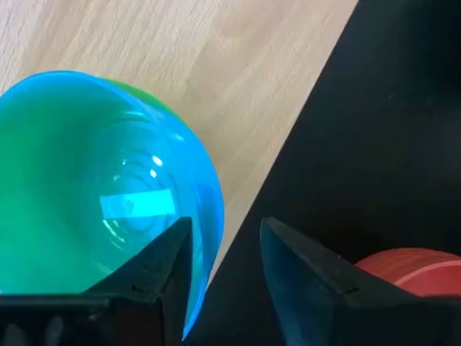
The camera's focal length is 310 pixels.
**Question:** From fingertips to the cyan bowl seen at (96,183), what's the distance?
A) 0.061 m B) 0.094 m C) 0.039 m
**Answer:** B

